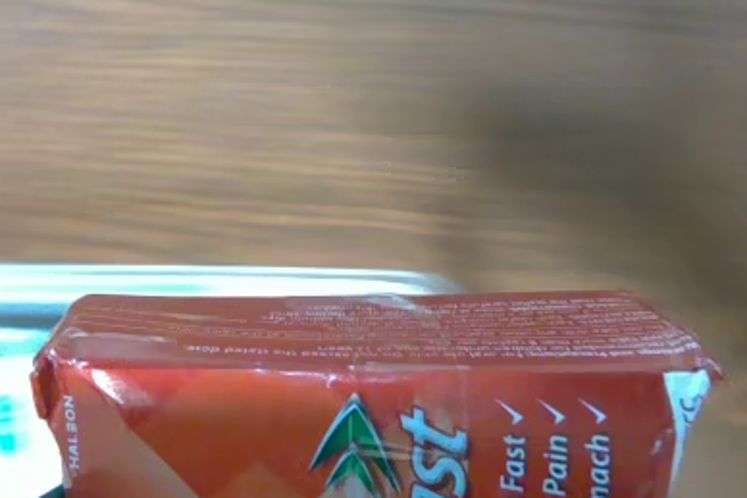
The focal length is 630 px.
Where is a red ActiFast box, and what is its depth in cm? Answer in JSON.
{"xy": [368, 468], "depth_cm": 6.9}
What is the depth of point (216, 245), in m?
0.32
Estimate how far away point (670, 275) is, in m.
0.30
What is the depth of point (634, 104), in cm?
30.7
